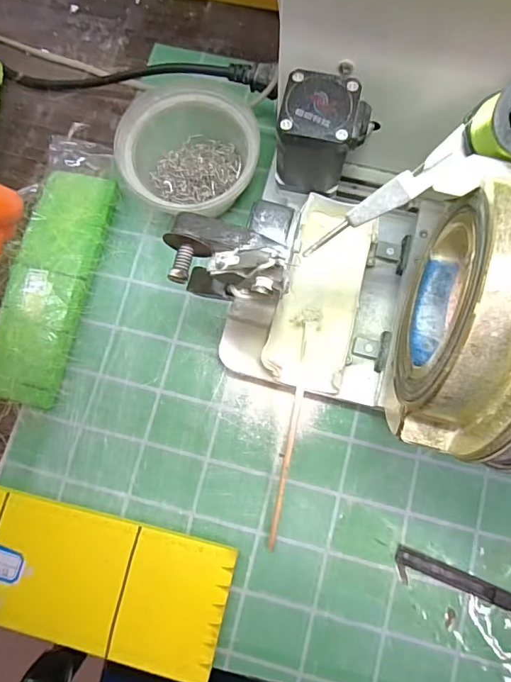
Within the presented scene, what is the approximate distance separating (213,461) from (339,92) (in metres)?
0.246

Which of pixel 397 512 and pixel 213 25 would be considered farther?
pixel 213 25

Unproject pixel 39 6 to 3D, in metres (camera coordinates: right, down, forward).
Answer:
(-0.194, -0.300, 0.396)

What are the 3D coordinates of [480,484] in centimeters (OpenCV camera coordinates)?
(15.6, 10.0, 30.7)

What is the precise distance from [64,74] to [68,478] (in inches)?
13.17

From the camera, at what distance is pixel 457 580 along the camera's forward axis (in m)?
0.295

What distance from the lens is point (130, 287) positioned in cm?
34.3

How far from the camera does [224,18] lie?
389mm

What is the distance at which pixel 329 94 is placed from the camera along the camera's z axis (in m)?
0.244

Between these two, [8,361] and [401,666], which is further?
[8,361]

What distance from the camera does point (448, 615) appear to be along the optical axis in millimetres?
293

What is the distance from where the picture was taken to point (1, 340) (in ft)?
1.069

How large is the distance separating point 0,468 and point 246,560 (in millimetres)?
189

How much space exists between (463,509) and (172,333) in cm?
24.2

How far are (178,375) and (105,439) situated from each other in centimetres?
7.0

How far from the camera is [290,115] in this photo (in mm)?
244

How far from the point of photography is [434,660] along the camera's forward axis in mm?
288

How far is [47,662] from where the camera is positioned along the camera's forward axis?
1.148 ft

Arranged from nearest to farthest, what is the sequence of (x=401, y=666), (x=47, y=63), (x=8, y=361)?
(x=401, y=666)
(x=8, y=361)
(x=47, y=63)

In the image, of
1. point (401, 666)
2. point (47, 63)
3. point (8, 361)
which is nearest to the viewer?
point (401, 666)

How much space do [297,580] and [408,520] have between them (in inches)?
3.42

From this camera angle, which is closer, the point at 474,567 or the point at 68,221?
the point at 474,567

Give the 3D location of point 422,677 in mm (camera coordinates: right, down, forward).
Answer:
(108, 218, 286)
